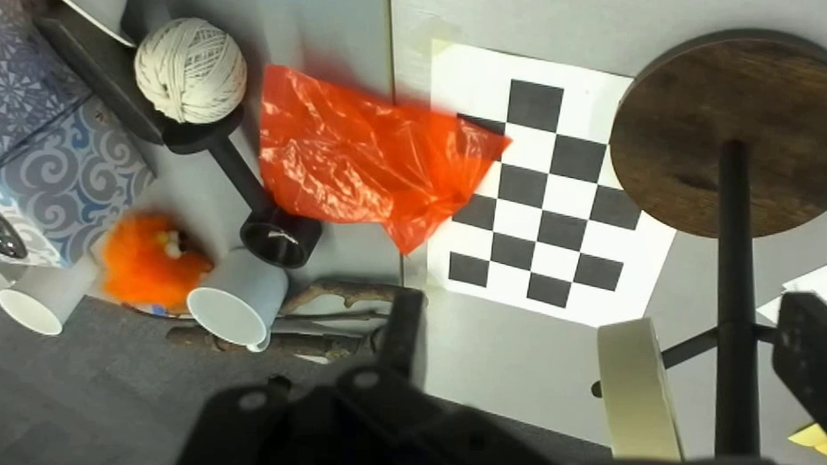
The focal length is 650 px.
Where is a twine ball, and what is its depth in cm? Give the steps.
Location: (188, 58)
Endpoints: (154, 106), (230, 36)
Size in the image = √((230 − 154)² + (106 − 36)²) = 103 px
Physical size ≈ 8.0 cm
Distance = focal length × physical size / size in the image = 650 × 8.0 / 103 = 50.5 cm
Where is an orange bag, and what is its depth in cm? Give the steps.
Location: (368, 161)
Endpoints: (260, 136), (469, 197)
Size in the image = √((469 − 260)² + (197 − 136)²) = 218 px
Physical size ≈ 18.6 cm
Distance = focal length × physical size / size in the image = 650 × 18.6 / 218 = 55.5 cm
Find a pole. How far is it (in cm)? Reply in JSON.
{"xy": [738, 405], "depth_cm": 30.0}
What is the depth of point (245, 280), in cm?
66.9
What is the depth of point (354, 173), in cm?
56.1
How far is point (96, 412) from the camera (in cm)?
315.8
